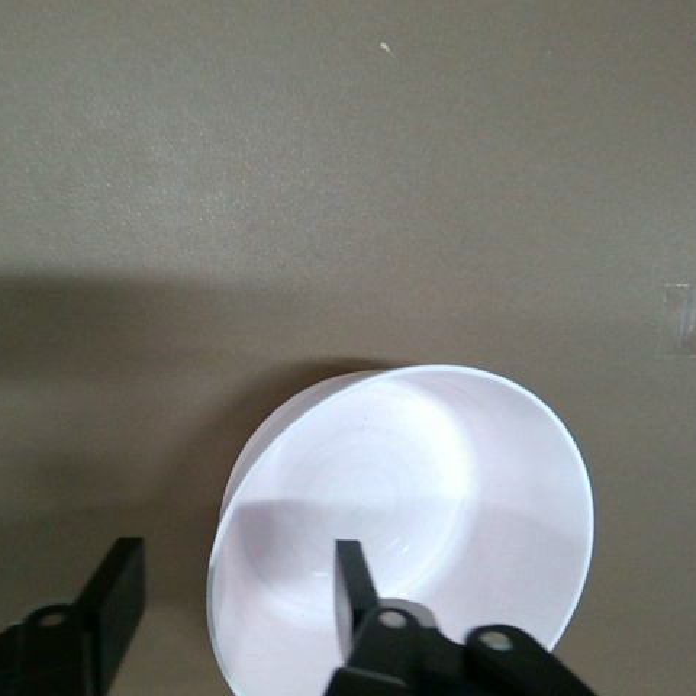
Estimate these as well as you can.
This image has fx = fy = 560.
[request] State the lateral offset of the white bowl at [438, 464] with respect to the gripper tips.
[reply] right: 2.8 inches
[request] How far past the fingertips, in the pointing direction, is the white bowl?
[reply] 1.8 inches
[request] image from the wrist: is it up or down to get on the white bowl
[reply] up
